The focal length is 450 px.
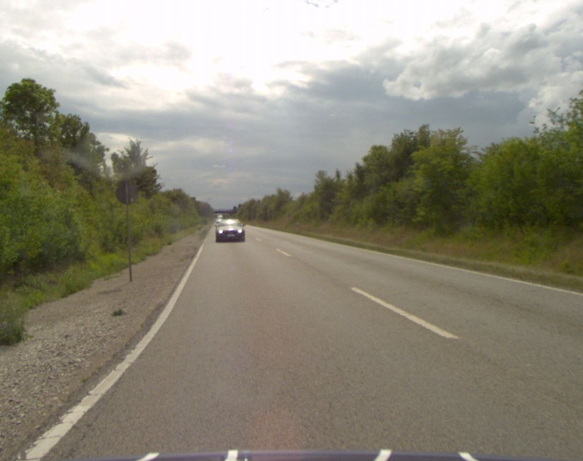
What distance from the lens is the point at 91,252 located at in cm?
1676

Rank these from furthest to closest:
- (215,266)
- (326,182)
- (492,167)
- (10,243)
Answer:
1. (326,182)
2. (492,167)
3. (215,266)
4. (10,243)

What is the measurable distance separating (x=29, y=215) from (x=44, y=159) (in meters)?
9.76

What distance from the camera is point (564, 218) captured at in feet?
53.0

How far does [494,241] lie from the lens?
19018mm

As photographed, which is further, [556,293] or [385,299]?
[556,293]

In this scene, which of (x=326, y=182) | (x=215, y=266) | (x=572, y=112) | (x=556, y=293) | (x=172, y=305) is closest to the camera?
(x=172, y=305)

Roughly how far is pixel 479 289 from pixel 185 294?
6.10 meters

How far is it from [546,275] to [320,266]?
6094mm

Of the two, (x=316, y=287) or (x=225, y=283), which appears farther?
(x=225, y=283)

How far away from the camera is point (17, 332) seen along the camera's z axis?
591cm

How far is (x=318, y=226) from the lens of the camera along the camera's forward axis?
47.0 metres

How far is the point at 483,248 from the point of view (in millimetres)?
18560

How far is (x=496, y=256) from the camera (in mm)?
17195

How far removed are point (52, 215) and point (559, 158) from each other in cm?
1737

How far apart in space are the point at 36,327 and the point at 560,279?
1118cm

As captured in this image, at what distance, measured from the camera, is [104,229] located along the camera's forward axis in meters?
21.1

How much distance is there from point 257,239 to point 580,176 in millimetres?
17897

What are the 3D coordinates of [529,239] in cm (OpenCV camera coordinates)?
(787, 31, 1657)

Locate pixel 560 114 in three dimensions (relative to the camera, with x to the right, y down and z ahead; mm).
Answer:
(10685, -4710, 19934)

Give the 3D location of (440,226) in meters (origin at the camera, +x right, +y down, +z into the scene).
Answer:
(7.15, -0.24, 23.61)

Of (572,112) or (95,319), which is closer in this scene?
(95,319)

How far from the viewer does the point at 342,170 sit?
53858mm
